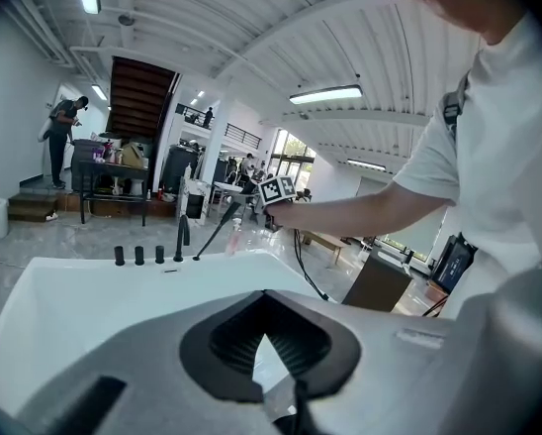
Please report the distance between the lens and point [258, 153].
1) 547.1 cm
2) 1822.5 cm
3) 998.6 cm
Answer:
1)
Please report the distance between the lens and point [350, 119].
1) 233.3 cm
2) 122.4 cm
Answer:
1)
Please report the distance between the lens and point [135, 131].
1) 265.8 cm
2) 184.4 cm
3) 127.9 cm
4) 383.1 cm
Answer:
1)
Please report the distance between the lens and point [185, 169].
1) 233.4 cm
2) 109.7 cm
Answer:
1)
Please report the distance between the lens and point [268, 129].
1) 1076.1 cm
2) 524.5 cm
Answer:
2)
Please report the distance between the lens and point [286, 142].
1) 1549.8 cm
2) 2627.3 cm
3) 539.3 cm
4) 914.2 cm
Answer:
3)
